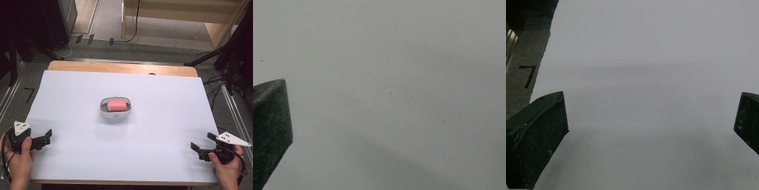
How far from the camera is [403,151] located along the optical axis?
0.390 feet

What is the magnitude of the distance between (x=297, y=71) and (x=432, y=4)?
92mm

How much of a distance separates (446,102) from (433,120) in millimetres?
11

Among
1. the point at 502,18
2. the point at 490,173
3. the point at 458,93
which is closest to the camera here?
the point at 490,173

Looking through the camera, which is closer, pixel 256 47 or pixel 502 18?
pixel 502 18

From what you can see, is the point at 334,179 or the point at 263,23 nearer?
the point at 334,179

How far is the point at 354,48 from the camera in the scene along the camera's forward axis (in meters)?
0.161

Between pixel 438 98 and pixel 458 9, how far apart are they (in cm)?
6.6

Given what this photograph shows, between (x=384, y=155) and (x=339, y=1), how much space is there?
121 millimetres

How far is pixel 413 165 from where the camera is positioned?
4.53 inches

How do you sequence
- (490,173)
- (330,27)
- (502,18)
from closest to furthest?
1. (490,173)
2. (502,18)
3. (330,27)

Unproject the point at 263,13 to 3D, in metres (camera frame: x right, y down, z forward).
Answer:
(-0.084, -0.060, 0.203)

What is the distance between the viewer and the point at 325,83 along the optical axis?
0.150 meters

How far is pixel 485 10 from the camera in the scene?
15.6 centimetres

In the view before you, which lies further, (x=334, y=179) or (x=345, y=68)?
(x=345, y=68)

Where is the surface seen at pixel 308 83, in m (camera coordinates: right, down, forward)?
(-0.038, -0.007, 0.153)

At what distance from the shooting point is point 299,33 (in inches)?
7.11

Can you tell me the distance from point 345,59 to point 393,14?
1.75 inches

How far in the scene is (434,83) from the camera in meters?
0.135

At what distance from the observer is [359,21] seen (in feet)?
0.573

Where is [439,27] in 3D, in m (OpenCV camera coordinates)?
(0.036, -0.040, 0.156)

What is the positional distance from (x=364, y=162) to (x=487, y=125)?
56mm

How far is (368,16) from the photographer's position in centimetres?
17.5
